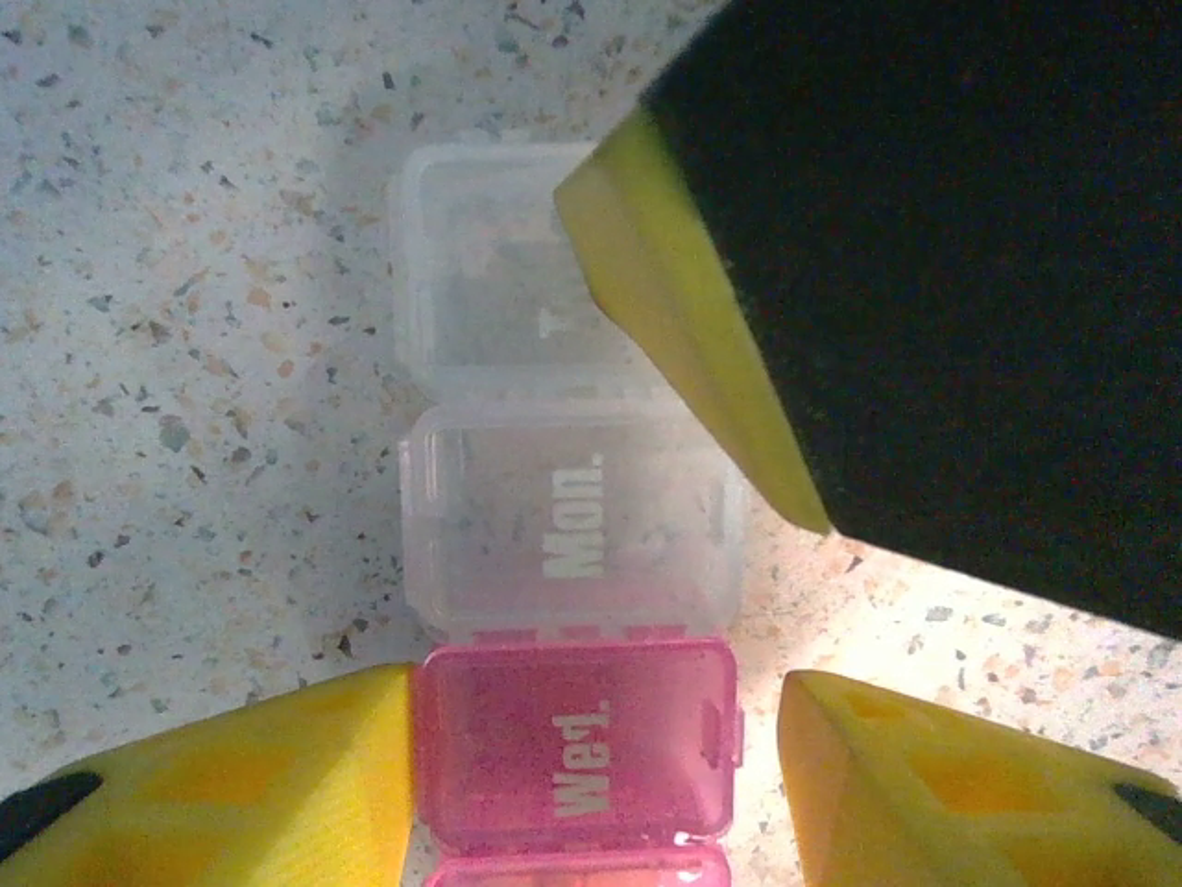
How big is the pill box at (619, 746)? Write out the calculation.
True span ≈ 4.0 cm
Edge pixels: (417, 753), (742, 743)
Span in pixels = sqrt((742 - 417)^2 + (753 - 743)^2) = 325 px
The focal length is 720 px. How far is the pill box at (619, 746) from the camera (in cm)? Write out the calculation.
Distance = focal length * true span / span in pixels = 720 * 4.0 / 325 = 8.9 cm
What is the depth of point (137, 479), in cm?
10.3
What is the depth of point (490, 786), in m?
0.087
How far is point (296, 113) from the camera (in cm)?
9.8
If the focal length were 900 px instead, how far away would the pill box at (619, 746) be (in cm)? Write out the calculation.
Distance = focal length * true span / span in pixels = 900 * 4.0 / 325 = 11.1 cm
